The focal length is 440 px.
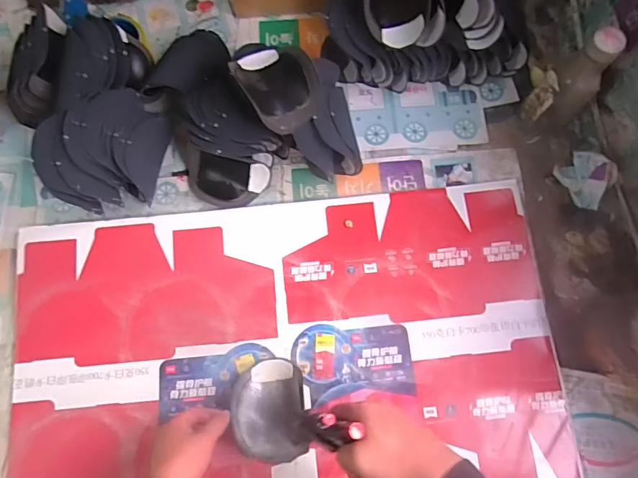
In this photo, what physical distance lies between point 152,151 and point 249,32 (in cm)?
31.2

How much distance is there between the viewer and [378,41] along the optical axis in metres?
0.69

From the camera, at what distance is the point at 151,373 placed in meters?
0.65

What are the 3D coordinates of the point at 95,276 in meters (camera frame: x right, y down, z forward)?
(-0.348, 0.058, 0.688)

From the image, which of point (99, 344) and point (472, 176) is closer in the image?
point (99, 344)

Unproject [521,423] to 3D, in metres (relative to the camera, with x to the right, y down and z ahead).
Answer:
(0.293, 0.267, 0.638)

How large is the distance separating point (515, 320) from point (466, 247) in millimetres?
131

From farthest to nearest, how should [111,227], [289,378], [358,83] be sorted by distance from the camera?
[358,83] → [111,227] → [289,378]

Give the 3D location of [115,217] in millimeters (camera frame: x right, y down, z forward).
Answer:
(-328, -35, 713)

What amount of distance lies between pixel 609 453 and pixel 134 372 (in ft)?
2.29

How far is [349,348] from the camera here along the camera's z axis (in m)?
0.66

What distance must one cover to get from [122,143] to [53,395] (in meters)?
0.38

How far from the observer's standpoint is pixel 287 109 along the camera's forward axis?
643mm

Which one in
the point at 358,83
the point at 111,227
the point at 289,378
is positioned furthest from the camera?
the point at 358,83

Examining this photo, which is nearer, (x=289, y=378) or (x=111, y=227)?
(x=289, y=378)

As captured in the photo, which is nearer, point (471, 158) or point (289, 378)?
point (289, 378)

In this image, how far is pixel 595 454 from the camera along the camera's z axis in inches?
24.95

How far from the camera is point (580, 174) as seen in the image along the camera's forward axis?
0.71 m

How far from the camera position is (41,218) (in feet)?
2.34

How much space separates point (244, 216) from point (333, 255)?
0.510ft

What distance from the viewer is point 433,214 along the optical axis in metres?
0.71

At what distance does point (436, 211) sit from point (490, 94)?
24.4 centimetres

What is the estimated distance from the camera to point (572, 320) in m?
0.66
